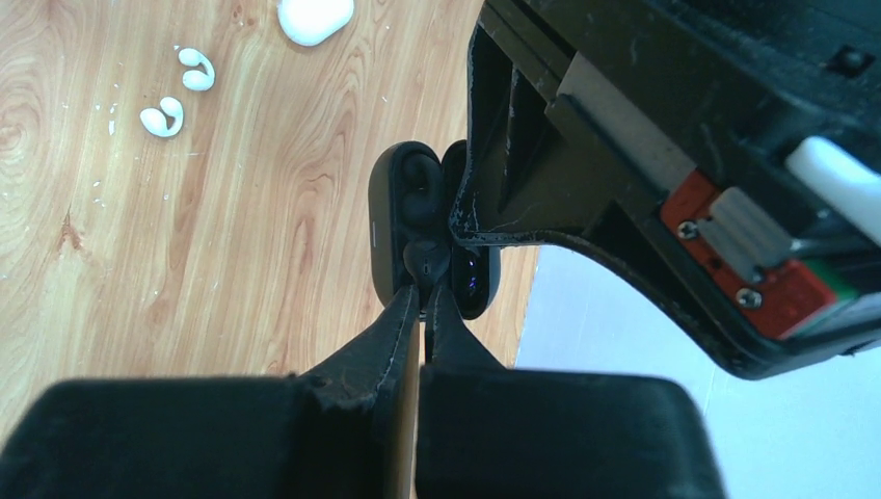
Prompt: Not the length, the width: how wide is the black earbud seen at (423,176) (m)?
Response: 0.013 m

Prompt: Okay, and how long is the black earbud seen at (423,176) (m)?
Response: 0.026 m

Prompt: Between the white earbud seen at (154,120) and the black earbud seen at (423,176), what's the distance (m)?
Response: 0.237 m

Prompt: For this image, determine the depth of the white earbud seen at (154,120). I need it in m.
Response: 0.298 m

